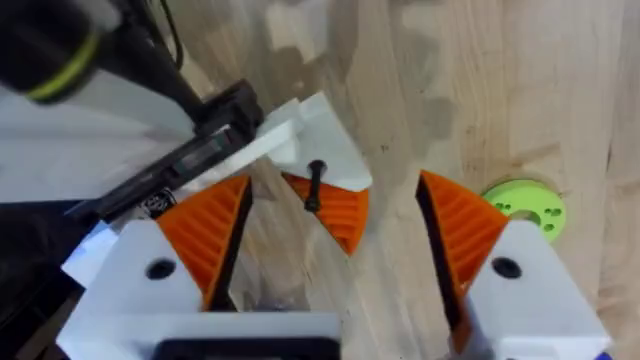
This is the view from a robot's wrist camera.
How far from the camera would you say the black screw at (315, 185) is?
Close to 196 millimeters.
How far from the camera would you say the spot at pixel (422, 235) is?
Close to 422 millimeters.
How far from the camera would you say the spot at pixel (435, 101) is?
Close to 346 millimeters.
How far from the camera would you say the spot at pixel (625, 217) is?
Close to 392 millimeters.
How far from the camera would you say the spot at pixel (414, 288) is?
Close to 464 millimeters.
